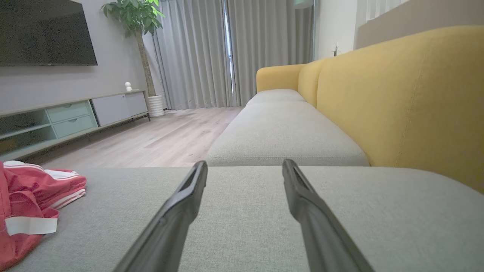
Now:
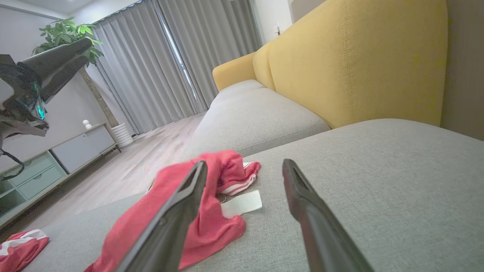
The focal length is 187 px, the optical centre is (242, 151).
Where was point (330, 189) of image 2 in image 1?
[374, 229]
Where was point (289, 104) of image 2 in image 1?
[331, 126]
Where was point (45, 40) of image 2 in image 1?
[115, 0]
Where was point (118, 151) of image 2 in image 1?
[148, 119]
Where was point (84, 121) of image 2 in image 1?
[127, 83]
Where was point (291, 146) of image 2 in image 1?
[332, 170]
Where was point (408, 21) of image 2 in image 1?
out of view
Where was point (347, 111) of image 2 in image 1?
[395, 152]
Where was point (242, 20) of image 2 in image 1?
[300, 30]
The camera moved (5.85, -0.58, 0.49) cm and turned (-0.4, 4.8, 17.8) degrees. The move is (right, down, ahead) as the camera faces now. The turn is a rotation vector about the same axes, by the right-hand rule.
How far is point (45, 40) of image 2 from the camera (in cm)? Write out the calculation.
Same point in image 1: (115, 0)
Lens distortion: too large to triangulate
Estimated depth ≈ 241.3 cm
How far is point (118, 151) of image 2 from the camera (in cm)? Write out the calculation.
Same point in image 1: (148, 119)
Lens distortion: small
Without the rotation = (148, 119) rotated by (0.4, -4.8, -17.8) degrees = (122, 150)
Parallax in x = 122 - 118 = 4 px, too small to triangulate
Estimated depth ≈ 292.2 cm
